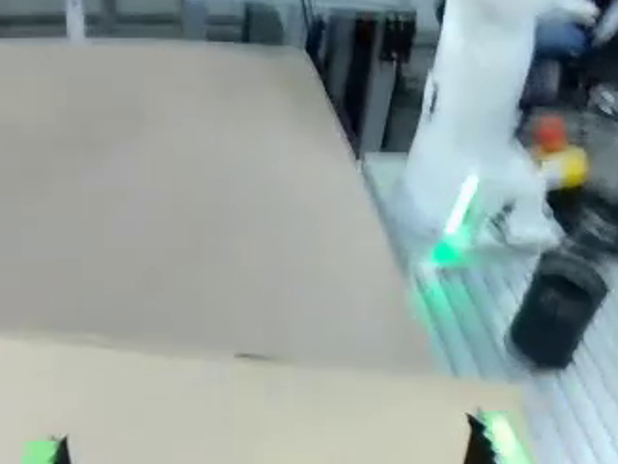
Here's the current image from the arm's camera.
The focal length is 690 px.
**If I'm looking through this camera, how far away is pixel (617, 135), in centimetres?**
Depth: 100.4 centimetres.

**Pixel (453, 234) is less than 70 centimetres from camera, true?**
No.

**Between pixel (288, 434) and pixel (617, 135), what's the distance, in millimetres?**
Just about 848 millimetres.

